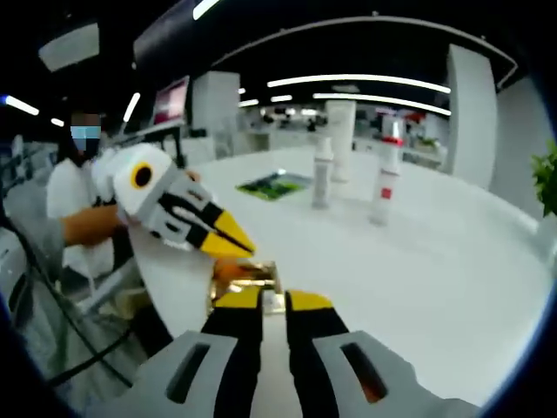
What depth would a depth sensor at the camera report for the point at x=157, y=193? Around 17.6 cm.
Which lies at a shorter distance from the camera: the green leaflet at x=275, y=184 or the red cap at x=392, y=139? The red cap is the nearer one.
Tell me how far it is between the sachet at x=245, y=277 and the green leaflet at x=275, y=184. It comes to 28.4 cm.
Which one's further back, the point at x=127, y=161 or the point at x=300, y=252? the point at x=300, y=252
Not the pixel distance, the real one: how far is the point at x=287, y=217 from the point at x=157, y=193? About 19.4 cm apart.
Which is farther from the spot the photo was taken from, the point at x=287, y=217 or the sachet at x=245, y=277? The more distant is the point at x=287, y=217.
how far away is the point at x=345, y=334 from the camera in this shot Close to 6.1 cm.
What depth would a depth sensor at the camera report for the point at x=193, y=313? The depth is 13.4 cm.
